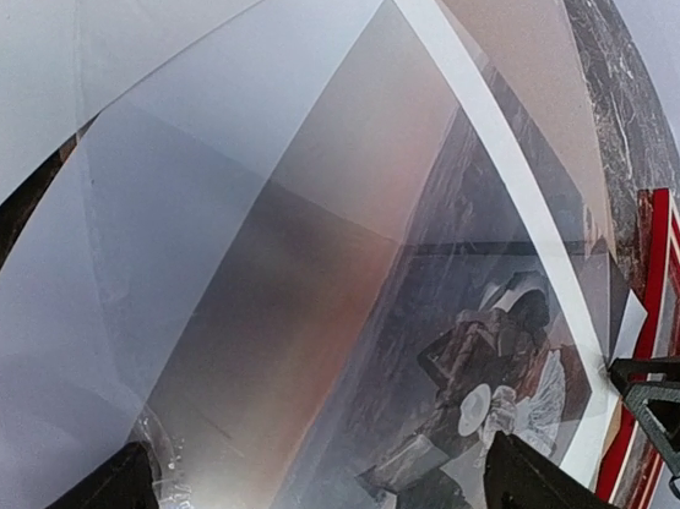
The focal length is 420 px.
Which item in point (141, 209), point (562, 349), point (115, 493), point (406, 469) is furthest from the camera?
point (562, 349)

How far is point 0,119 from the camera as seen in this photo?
73 millimetres

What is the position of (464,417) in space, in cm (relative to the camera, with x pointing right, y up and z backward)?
(5.4, -7.0, -16.5)

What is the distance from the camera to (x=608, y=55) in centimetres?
30.6

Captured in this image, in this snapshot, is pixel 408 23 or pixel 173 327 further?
pixel 408 23

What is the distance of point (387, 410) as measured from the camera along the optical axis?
13.9 cm

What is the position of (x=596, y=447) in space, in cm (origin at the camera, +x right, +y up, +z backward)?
(21.0, -15.7, -27.5)

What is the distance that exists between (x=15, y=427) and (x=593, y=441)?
0.356 m

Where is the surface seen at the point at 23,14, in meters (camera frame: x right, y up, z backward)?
(-0.080, 0.061, -0.073)

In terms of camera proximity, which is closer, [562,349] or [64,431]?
[64,431]

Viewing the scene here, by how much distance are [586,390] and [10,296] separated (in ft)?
1.027

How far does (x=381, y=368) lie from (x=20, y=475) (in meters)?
0.115

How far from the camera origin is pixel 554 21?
23.6cm

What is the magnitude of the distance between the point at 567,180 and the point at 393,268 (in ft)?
0.499

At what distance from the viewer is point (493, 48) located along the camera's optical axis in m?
0.181

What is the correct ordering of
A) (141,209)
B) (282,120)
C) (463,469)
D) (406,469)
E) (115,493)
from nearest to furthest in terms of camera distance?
1. (115,493)
2. (141,209)
3. (282,120)
4. (406,469)
5. (463,469)

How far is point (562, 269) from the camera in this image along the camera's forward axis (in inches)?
8.56

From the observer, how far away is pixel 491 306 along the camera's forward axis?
0.572ft

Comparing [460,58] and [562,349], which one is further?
[562,349]

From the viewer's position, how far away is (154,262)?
3.79 inches

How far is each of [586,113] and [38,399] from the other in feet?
1.088

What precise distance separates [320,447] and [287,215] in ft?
0.239

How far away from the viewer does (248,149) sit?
4.35 inches
